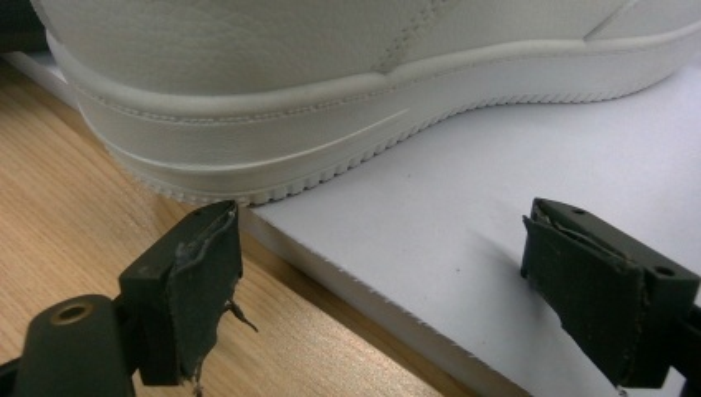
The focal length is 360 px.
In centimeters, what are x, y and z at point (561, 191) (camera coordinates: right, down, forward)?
(7.2, -0.2, 12.2)

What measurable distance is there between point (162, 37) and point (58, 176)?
0.100 meters

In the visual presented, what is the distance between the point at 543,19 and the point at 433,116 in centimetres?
4.2

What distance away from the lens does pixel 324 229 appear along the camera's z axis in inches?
4.14

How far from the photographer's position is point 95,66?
7.5cm

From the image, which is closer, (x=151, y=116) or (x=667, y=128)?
(x=151, y=116)

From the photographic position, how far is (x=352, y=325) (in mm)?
109

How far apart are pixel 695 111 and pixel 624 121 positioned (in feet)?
0.127

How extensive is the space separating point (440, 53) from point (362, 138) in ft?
0.103

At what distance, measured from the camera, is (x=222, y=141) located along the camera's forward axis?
8.4 centimetres

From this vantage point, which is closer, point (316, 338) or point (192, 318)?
point (192, 318)

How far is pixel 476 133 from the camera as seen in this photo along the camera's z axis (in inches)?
5.31

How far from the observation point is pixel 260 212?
107 mm

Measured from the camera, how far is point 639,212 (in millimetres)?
120

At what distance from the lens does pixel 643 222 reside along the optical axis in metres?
0.118

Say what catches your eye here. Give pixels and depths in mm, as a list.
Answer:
- white sneaker [348, 91]: 88 mm
- mat [462, 240]: 107 mm
- wooden table [75, 240]: 118 mm

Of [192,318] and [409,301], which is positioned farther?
[409,301]

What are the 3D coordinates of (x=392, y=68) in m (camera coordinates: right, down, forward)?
(0.011, -0.033, 0.092)
